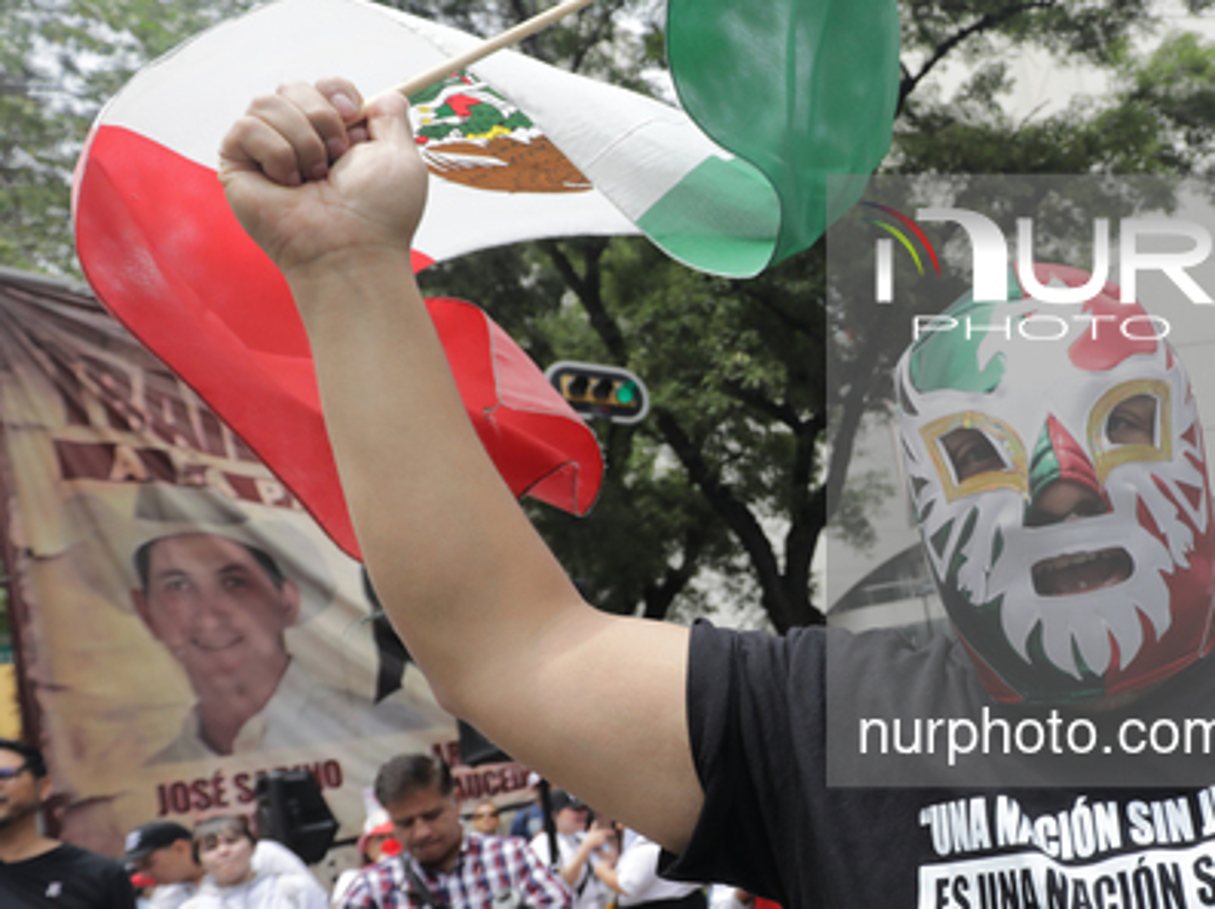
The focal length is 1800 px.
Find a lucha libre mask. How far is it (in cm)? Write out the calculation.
Position in the image: (1060, 494)
Edge pixels: (1011, 301), (1112, 693)
Apparent span = sqrt((1112 - 1011)^2 + (693 - 301)^2) = 405 px
Actual span: about 27.0 cm
Distance from the camera = focal length * actual span / apparent span = 1800 * 27.0 / 405 = 120.0 cm
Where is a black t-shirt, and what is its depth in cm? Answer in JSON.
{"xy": [1195, 892], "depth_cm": 111.9}
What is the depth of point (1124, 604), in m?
1.18
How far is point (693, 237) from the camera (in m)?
1.47
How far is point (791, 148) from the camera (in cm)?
140.0
